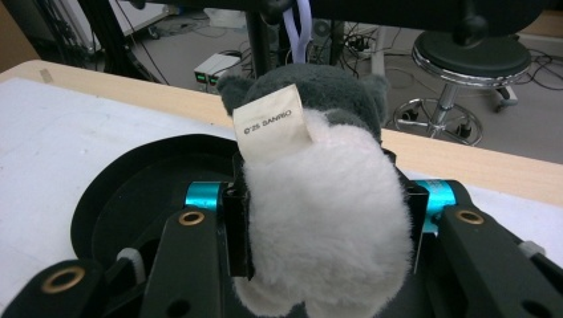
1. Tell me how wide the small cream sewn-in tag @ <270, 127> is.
2.1cm or so.
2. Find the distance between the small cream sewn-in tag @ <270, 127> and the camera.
The camera is 8.2cm from the small cream sewn-in tag @ <270, 127>.
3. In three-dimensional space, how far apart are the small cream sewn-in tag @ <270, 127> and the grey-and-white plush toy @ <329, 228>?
Around 3.2cm.
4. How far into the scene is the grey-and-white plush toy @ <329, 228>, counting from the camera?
Somewhere near 6.9cm.
